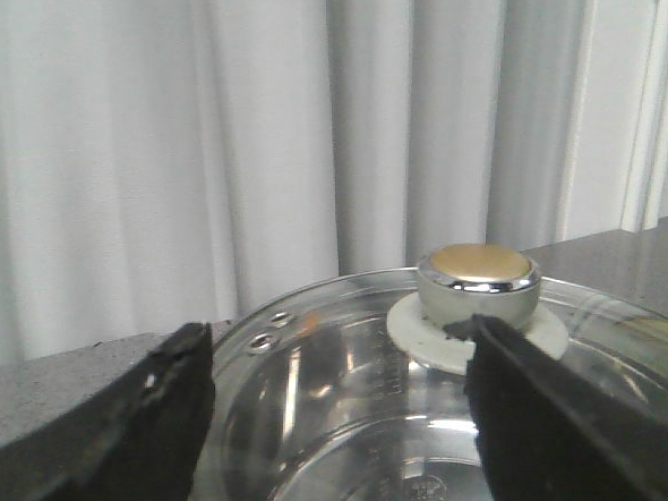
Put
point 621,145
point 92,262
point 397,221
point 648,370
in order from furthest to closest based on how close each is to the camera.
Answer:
point 621,145, point 397,221, point 92,262, point 648,370

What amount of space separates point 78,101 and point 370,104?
0.305 metres

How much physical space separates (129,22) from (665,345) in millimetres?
467

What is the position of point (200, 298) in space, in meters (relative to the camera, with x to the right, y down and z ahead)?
(-0.141, 0.051, 0.599)

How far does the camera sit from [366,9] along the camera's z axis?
596 mm

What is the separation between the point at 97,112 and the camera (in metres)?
0.501

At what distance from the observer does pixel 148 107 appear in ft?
1.686

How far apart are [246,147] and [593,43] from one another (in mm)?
477

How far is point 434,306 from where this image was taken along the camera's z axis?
0.210 metres

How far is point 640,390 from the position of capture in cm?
27.0

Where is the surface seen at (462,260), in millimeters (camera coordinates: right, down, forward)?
(50, 4, 216)

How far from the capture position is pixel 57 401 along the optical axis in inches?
18.30

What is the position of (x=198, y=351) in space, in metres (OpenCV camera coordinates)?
(-0.024, 0.018, 0.102)

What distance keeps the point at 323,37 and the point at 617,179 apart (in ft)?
1.671

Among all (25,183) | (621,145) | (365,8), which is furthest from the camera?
(621,145)

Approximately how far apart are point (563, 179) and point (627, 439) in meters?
0.788

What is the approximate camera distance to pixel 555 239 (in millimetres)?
818

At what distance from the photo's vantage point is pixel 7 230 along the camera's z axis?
51.6 cm

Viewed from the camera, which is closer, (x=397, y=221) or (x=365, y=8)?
(x=365, y=8)

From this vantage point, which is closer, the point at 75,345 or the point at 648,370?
the point at 648,370

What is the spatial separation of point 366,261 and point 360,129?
0.167 meters

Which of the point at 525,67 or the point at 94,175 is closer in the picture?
the point at 94,175

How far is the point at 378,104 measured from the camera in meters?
0.632
